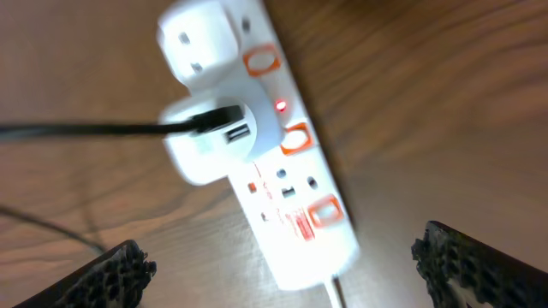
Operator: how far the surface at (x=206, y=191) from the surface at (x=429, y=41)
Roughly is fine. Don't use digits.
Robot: Nineteen centimetres
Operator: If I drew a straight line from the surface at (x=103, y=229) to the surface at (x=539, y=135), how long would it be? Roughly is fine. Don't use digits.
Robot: Thirty-five centimetres
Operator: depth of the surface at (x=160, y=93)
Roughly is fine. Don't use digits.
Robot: Twenty-two centimetres
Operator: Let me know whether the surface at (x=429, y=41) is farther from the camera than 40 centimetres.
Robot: No
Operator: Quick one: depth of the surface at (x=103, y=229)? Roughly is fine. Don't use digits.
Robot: Twenty-five centimetres
